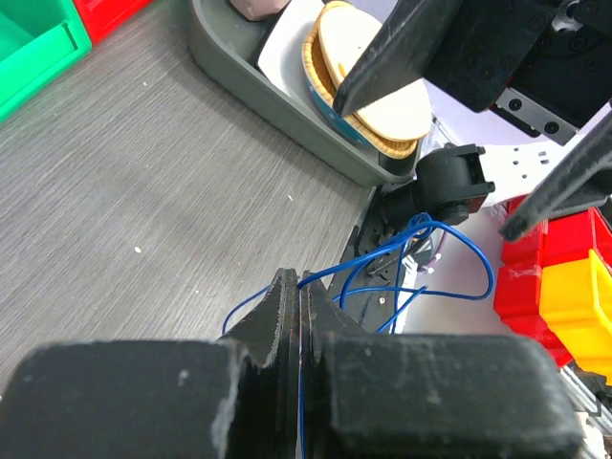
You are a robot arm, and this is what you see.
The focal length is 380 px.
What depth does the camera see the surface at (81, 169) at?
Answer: Roughly 31.3 cm
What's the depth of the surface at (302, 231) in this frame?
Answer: Roughly 44.2 cm
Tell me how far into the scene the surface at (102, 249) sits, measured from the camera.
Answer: Roughly 30.5 cm
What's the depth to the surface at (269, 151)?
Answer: Roughly 44.7 cm
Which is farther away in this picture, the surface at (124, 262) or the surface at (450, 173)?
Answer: The surface at (450, 173)
